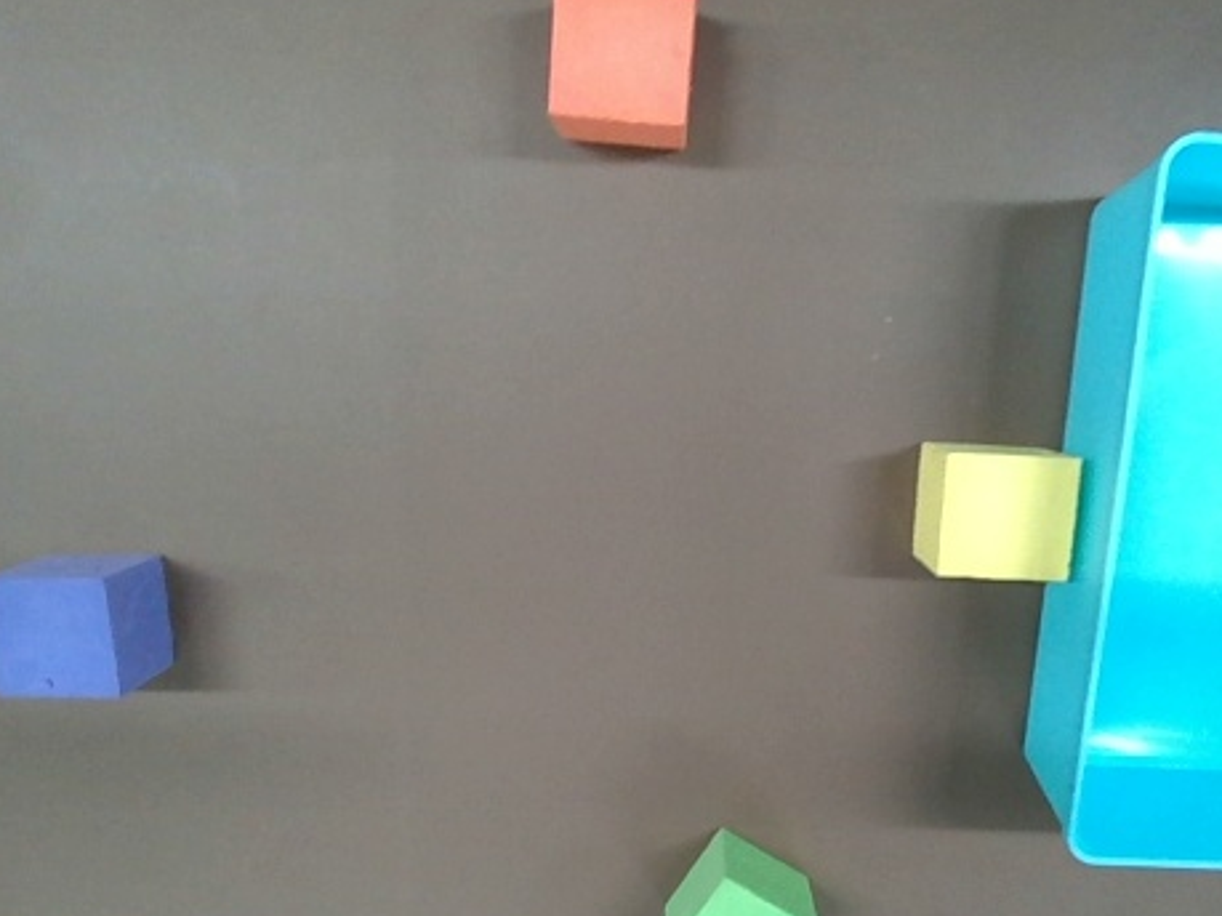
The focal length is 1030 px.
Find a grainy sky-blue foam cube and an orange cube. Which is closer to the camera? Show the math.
Grainy sky-blue foam cube: at (75, 624), depth ≈ 49.4 cm
Orange cube: at (621, 17), depth ≈ 43.5 cm
Compare the depths: 43.5 < 49.4
Answer: orange cube
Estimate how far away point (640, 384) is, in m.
0.529
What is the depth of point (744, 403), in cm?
53.2
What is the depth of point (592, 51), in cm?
43.9
